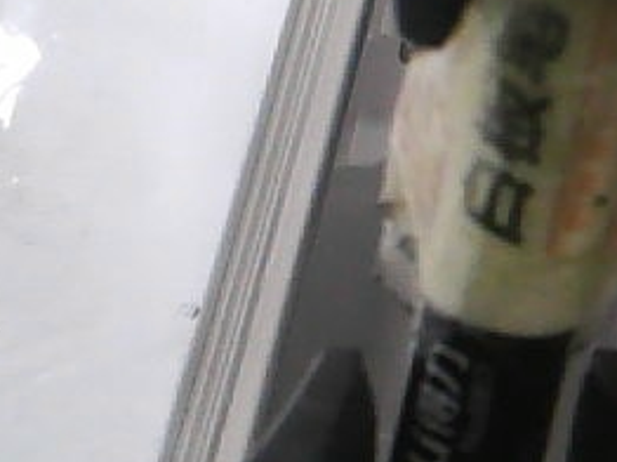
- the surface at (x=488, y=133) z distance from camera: 9.6 centimeters
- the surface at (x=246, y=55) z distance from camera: 27.5 centimeters
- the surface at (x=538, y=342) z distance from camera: 10.4 centimeters
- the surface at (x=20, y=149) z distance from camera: 25.4 centimeters
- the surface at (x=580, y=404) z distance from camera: 10.5 centimeters
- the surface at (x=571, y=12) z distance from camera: 8.8 centimeters
